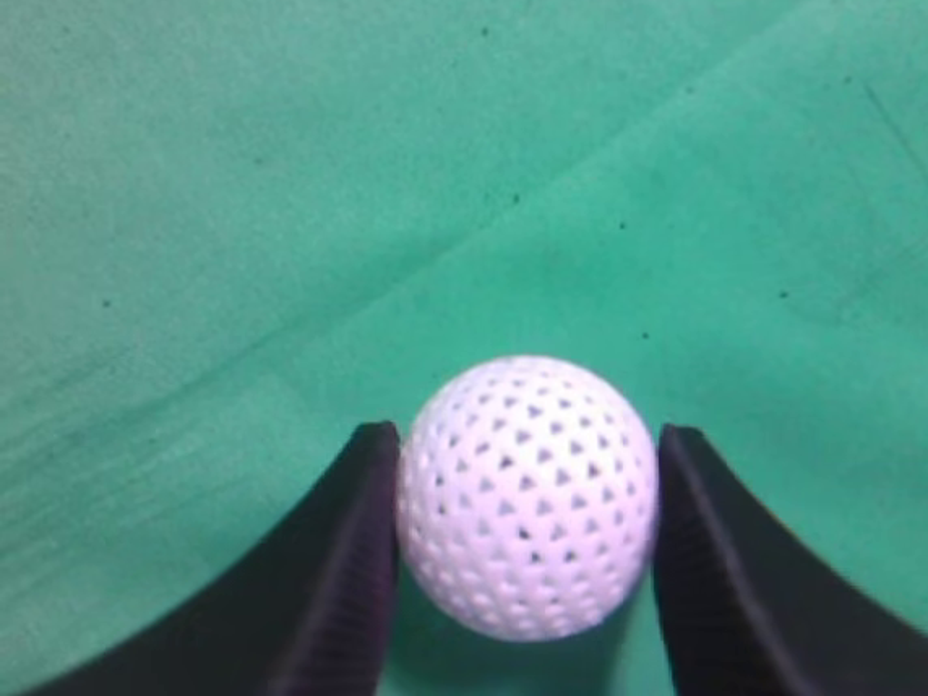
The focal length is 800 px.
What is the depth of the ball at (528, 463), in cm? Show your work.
Physical size ≈ 3.7 cm
Edges: (528, 356), (528, 641)
Apparent size = 641 - 356 = 285 px
Distance = focal length · physical size / apparent size = 800 · 3.7 / 285 = 10.4 cm
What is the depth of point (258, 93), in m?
0.133
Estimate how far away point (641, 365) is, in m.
0.143
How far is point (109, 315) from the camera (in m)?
0.133
